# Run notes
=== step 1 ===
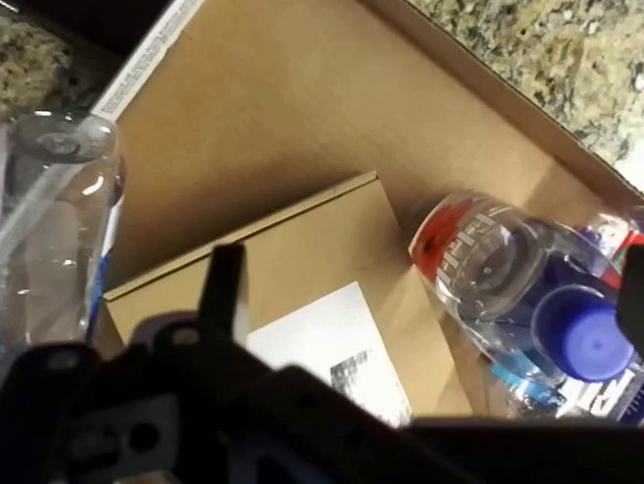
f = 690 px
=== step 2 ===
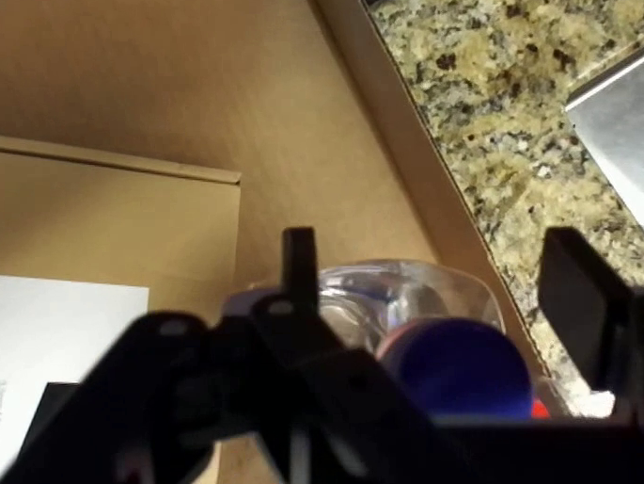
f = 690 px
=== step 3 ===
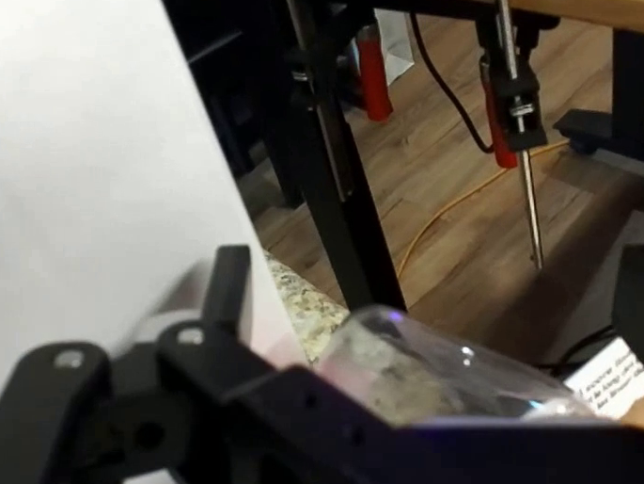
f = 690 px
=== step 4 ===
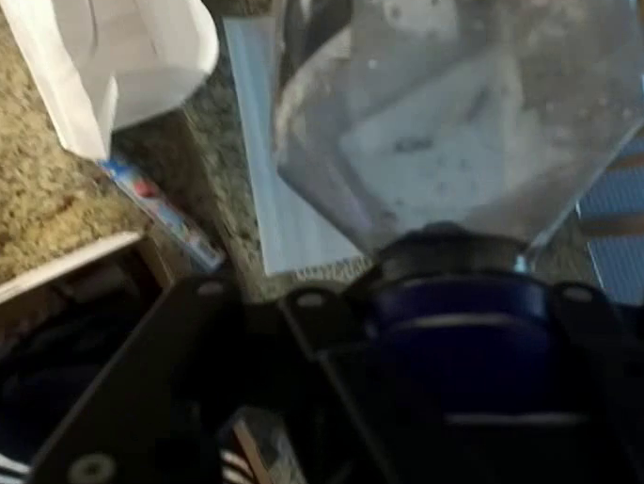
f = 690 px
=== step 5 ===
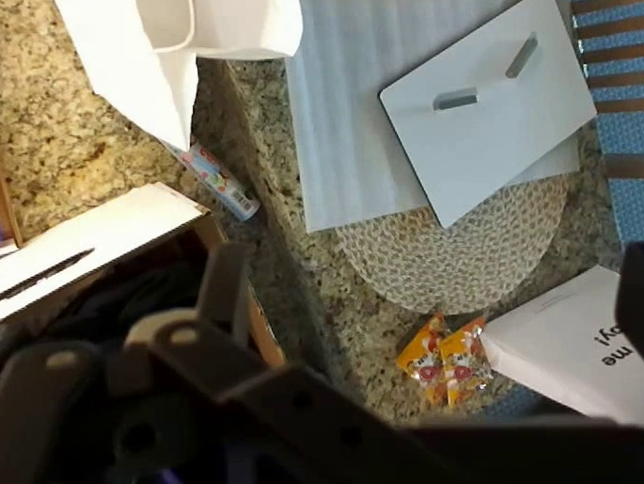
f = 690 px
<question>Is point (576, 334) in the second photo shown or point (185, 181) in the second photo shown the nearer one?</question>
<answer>point (576, 334) in the second photo shown</answer>
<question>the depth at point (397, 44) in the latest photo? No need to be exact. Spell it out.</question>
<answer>eighty-three centimetres</answer>
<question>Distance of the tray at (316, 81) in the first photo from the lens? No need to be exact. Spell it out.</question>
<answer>forty centimetres</answer>
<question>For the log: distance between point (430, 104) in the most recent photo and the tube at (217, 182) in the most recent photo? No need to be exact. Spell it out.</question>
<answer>twenty-eight centimetres</answer>
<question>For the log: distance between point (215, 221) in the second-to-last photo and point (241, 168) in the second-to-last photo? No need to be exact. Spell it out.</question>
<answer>nine centimetres</answer>
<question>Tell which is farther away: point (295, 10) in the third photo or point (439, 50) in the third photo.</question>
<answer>point (439, 50) in the third photo</answer>
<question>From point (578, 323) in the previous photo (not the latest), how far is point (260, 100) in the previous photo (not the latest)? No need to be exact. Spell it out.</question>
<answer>seventy-five centimetres</answer>
